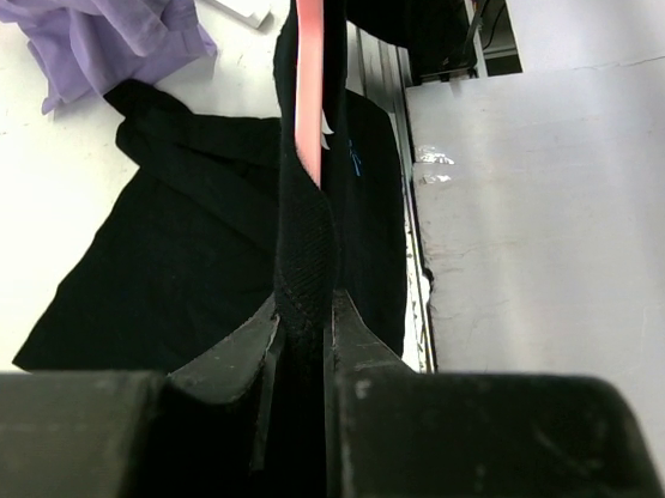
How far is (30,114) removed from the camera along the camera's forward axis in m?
0.60

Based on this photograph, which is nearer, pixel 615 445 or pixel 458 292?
pixel 615 445

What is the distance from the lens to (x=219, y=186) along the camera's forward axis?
19.51 inches

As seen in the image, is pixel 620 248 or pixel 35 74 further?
pixel 35 74

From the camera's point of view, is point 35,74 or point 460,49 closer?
point 460,49

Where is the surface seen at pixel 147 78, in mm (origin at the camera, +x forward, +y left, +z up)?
(566, 225, 208)

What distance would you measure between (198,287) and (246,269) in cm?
5.5

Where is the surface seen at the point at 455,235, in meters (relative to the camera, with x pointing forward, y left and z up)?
(0.458, -0.120, 0.013)

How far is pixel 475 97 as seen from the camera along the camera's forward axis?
1.627 ft

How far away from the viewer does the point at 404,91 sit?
513mm

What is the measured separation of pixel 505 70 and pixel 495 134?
3.16 inches

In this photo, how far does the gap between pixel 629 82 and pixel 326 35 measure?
0.48m

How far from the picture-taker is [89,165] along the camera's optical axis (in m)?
0.56

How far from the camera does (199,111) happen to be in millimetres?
552

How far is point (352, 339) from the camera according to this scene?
0.10 m

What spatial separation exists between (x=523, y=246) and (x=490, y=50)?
8.87 inches

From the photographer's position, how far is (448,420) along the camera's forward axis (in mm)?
33

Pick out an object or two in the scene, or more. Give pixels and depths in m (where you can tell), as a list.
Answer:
- hanger (306, 73)
- t-shirt (185, 254): 0.497 m
